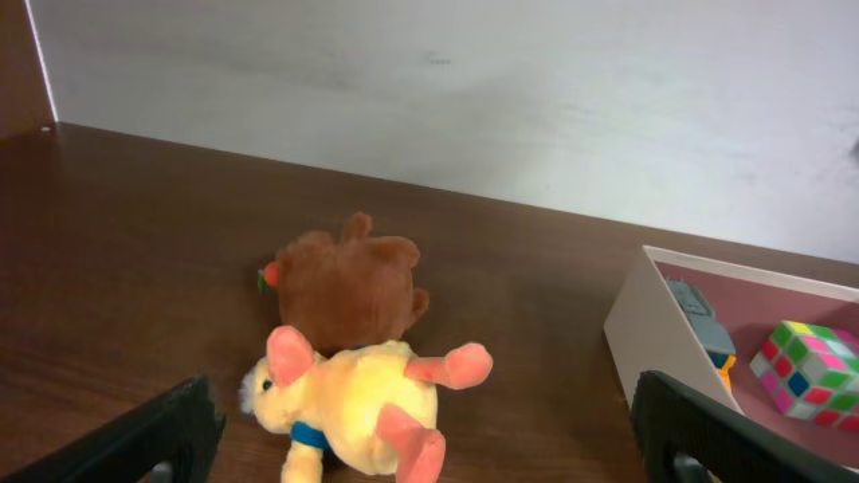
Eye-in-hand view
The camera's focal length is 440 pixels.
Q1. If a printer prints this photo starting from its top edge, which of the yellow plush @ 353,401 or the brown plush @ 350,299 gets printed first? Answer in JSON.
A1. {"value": "the brown plush"}

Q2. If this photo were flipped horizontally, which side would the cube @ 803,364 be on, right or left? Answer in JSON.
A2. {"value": "left"}

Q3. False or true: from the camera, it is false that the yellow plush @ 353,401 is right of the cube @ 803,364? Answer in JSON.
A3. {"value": "true"}

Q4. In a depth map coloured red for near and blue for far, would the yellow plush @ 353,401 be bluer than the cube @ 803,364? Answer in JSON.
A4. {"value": "no"}

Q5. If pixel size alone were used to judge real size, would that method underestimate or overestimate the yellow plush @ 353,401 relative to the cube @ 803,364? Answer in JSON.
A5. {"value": "overestimate"}

